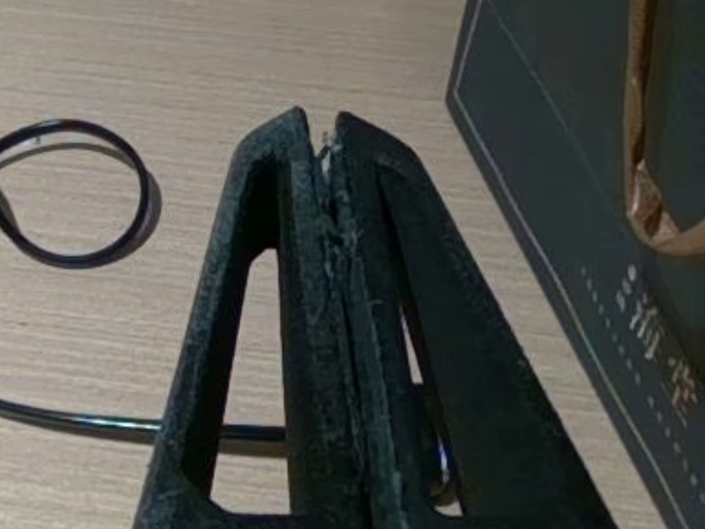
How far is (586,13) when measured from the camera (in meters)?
0.361

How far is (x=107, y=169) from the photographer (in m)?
0.435

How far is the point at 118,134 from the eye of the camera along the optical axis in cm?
44.8

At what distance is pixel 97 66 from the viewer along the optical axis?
0.476m

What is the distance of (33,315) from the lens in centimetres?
38.3

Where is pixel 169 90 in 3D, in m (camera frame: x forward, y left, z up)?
(0.470, 0.074, 0.070)

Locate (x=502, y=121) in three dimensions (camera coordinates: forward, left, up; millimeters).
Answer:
(431, -52, 51)

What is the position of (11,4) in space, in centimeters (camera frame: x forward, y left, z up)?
(50.0, 14.9, 11.3)

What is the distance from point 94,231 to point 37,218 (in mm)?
21

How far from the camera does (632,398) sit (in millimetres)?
372

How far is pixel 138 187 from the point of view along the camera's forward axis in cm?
43.0

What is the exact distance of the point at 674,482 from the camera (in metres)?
0.354

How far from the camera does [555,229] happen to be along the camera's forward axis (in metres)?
0.405
